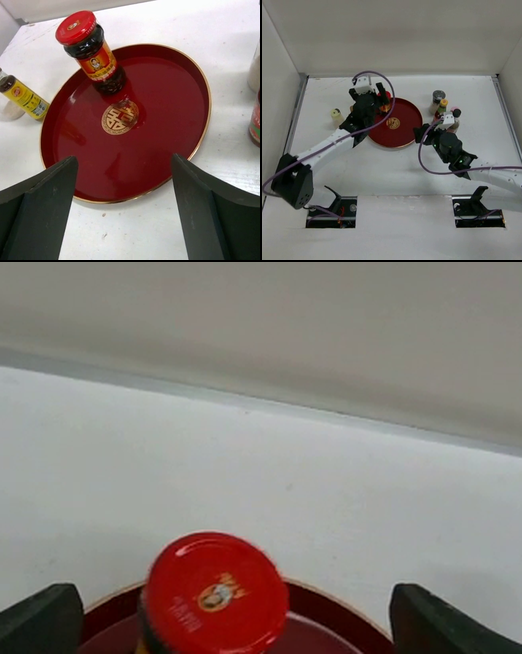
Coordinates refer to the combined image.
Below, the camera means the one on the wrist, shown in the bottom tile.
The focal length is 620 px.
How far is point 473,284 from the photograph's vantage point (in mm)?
493

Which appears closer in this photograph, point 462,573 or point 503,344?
point 462,573

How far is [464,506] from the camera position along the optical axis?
55.2 cm

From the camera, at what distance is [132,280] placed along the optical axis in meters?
0.49

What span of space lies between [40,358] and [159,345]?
0.328 ft

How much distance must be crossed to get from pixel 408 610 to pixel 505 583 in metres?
0.42

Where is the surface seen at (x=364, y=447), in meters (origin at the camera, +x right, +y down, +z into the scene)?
(0.092, -0.008, 0.564)

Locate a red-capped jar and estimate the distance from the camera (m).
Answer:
(211, 626), 0.264 m

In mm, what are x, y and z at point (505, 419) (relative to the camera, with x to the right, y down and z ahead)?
(239, -37, 616)

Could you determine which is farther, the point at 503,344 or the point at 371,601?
the point at 503,344

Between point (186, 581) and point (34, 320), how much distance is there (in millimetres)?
334

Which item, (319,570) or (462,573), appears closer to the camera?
(319,570)

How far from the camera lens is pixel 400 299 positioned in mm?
505

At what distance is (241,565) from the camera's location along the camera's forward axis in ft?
0.94

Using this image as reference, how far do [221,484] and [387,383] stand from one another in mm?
193

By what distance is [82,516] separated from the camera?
43.9cm

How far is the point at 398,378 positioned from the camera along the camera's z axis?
0.58 m

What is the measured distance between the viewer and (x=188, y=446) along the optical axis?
508 millimetres
